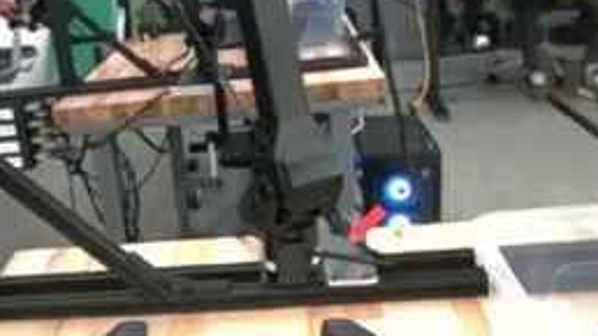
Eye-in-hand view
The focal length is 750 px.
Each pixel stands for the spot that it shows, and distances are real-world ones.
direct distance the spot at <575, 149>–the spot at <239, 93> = 2.58 m
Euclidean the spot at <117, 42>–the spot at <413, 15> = 3.06 m
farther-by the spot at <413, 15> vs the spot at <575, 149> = 0.88 m
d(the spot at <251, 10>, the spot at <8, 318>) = 0.41 m
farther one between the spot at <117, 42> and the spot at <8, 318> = the spot at <117, 42>
